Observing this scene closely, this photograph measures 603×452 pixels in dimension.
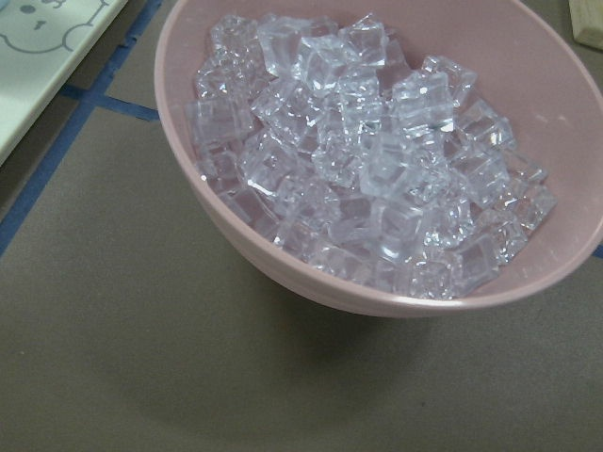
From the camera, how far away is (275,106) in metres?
0.215

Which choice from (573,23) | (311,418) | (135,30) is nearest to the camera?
(311,418)

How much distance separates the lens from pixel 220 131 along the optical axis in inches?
7.97

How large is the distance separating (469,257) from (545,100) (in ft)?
0.324

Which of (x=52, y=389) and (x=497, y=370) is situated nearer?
(x=52, y=389)

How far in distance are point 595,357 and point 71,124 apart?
1.106 ft

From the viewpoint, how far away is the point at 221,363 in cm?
21.6

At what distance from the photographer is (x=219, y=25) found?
8.53 inches

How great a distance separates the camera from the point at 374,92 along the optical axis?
0.223m

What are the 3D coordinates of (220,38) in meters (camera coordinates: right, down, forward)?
(-0.041, -0.094, 0.217)

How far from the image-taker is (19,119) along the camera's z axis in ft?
0.803

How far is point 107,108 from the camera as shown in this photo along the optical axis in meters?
0.272

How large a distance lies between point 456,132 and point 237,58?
0.386ft

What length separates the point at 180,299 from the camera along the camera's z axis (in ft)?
0.742

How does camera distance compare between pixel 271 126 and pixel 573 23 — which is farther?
pixel 573 23

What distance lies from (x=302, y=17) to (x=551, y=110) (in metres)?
0.143

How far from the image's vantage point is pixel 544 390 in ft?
0.778

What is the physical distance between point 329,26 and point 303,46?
0.030 metres

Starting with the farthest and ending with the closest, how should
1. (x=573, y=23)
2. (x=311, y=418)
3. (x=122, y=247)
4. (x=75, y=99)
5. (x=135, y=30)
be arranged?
1. (x=573, y=23)
2. (x=135, y=30)
3. (x=75, y=99)
4. (x=122, y=247)
5. (x=311, y=418)

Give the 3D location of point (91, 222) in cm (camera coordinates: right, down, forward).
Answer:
(-11.4, -0.3, 23.7)

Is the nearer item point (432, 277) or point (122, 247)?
point (432, 277)

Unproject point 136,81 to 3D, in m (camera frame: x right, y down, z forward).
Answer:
(-0.108, -0.096, 0.285)

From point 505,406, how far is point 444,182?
123 millimetres
